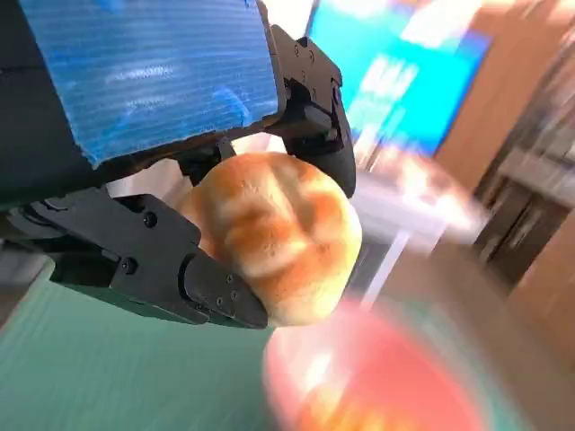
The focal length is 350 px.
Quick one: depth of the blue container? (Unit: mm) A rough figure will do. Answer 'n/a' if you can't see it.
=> n/a
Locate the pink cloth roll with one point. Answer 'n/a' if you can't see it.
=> n/a
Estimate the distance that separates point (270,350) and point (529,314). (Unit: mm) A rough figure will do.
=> around 2506 mm
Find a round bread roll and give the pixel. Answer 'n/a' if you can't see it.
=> (274,234)
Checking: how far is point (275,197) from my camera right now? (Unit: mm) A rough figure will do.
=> around 116 mm
